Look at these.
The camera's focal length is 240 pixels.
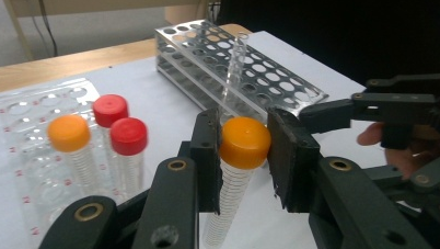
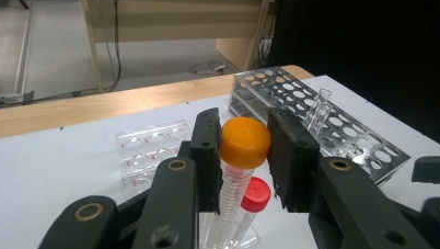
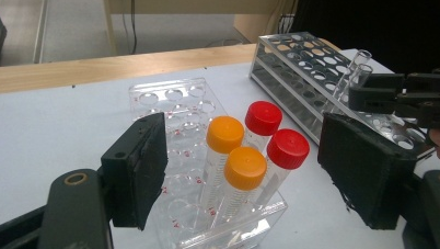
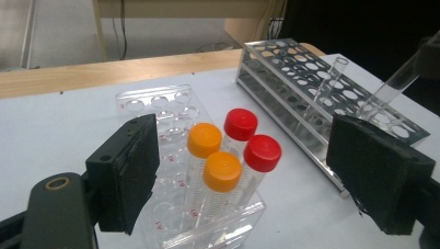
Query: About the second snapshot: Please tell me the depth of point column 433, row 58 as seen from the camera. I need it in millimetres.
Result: 873 mm
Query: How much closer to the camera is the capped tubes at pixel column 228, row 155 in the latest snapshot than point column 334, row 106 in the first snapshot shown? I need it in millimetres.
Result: 43 mm
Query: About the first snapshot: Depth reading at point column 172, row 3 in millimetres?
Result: 1623 mm
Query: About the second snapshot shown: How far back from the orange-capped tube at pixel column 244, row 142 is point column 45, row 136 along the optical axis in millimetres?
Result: 225 mm
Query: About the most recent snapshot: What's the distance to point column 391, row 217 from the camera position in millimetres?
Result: 69 mm
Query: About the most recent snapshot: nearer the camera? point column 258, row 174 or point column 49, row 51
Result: point column 258, row 174
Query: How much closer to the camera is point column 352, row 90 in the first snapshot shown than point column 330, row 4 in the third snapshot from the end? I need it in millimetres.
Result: 716 mm
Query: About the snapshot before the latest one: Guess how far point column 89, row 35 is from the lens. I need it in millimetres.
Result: 1837 mm
